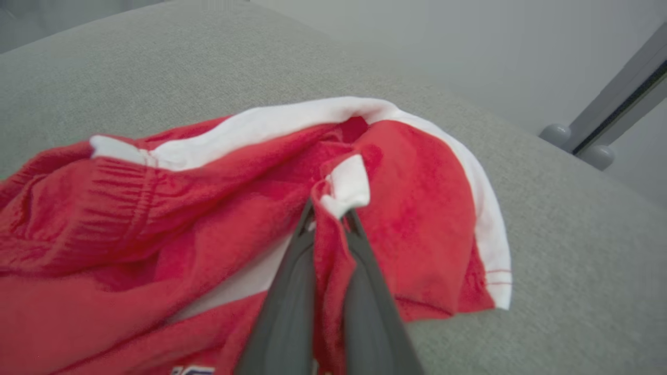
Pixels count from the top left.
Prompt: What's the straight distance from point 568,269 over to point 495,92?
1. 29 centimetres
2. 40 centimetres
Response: 2

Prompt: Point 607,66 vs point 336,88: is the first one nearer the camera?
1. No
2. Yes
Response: 1

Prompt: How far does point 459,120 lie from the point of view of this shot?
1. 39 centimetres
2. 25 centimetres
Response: 2

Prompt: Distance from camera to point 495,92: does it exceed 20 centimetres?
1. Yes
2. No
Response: 1

